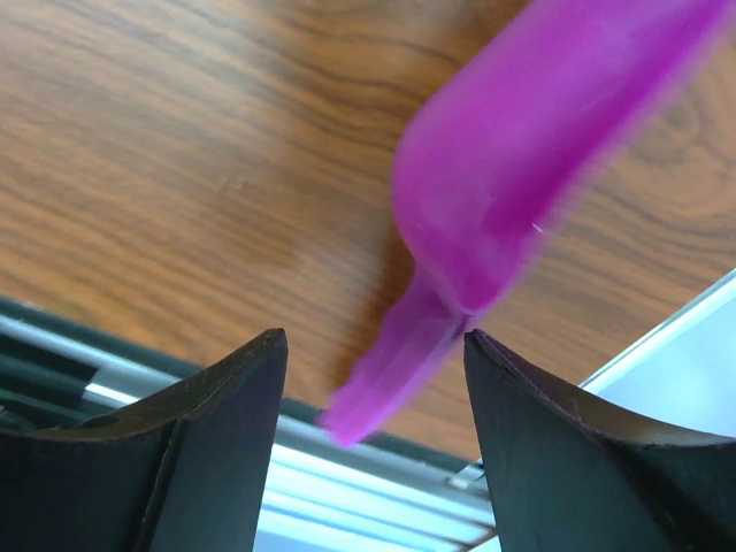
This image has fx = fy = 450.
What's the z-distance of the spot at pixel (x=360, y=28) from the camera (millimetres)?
126
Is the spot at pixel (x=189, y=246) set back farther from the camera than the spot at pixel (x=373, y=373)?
nope
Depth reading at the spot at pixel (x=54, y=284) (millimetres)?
179
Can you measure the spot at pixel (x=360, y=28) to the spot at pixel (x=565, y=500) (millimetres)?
124
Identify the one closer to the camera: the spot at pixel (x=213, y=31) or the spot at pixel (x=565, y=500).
spot at pixel (x=565, y=500)
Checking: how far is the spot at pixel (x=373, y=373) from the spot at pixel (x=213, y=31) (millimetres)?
141
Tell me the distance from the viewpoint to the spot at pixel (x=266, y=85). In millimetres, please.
135
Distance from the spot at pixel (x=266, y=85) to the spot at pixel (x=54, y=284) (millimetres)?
122
